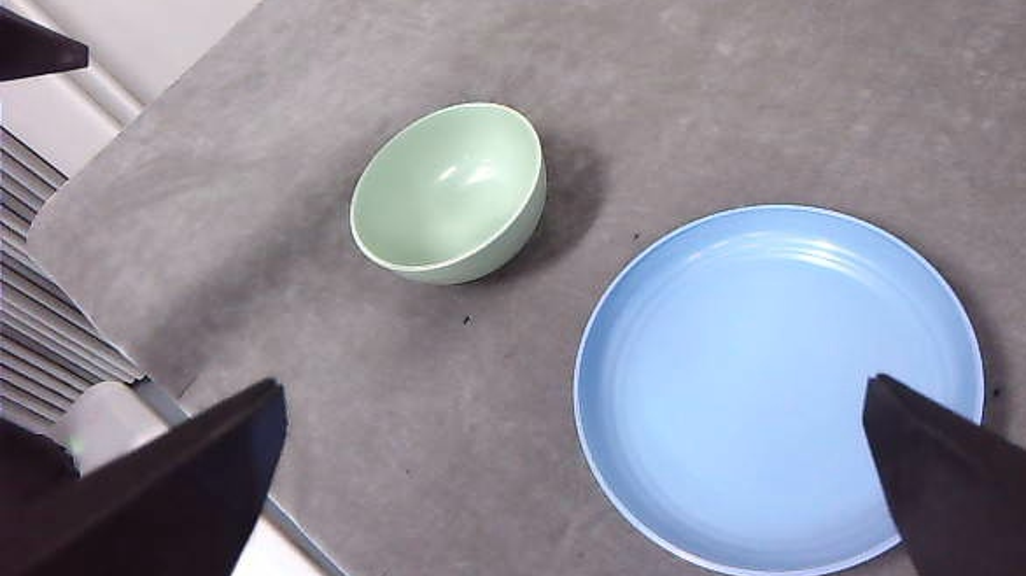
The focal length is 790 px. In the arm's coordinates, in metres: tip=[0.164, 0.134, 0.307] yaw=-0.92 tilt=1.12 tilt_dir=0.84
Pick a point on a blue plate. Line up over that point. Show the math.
Blue plate: at (732, 347)
Spot straight below the gripper: below the image
Error right in the image: about -0.012 m
Error up in the image: about 0.170 m
Image right, in the arm's axes = (cos(yaw), sin(yaw)) = (cos(-0.92), sin(-0.92)) = (0.606, -0.796)
Image up, in the arm's axes = (-sin(yaw), cos(yaw)) = (0.796, 0.606)
Move = error right * image right + error up * image up = -0.012 * (0.606, -0.796) + 0.170 * (0.796, 0.606) = (0.128, 0.113) m
New position = tip + move = (0.164, 0.134) + (0.128, 0.113) = (0.292, 0.247) m
Length of the move = sqrt(0.128^2 + 0.113^2) = 0.171 m
Already lined up (within 0.02 m)? 0.171 >= 0.02, so no
